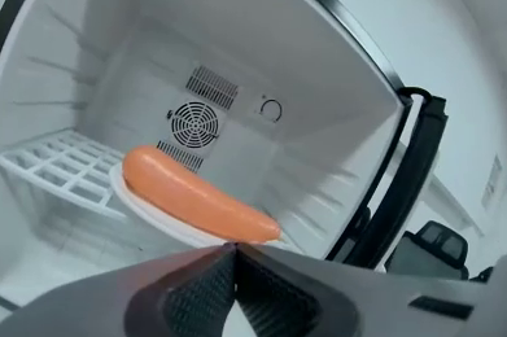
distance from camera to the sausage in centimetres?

17.0

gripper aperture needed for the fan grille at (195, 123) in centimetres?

8.4

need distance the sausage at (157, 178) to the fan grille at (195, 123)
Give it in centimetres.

17.9

